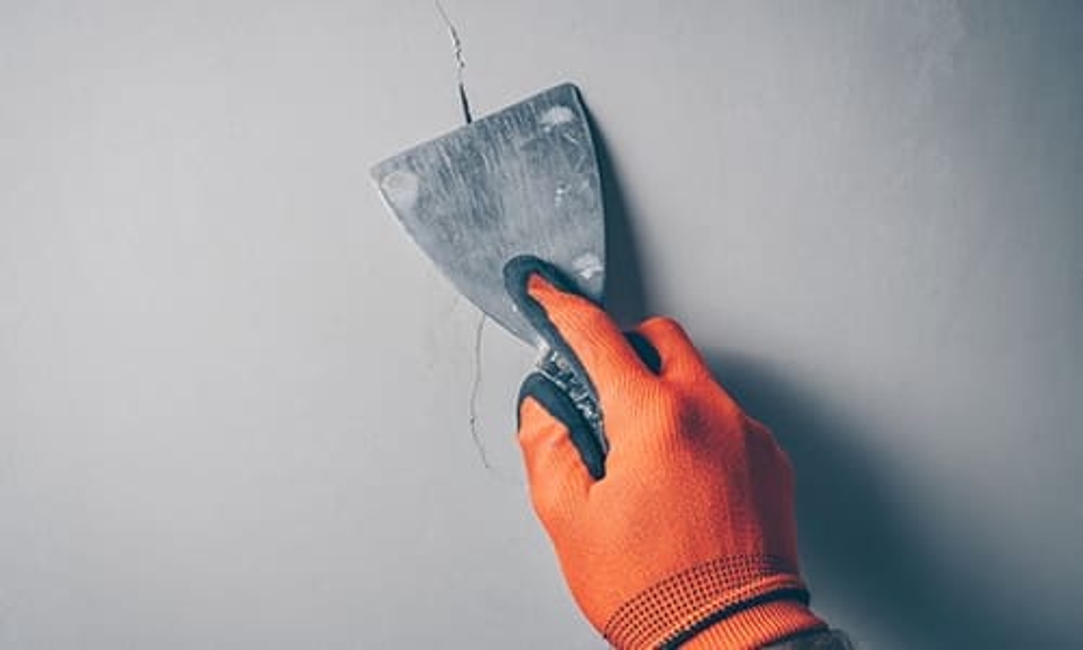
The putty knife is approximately 7.7 centimeters in width.
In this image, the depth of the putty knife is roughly 47.8 centimeters.
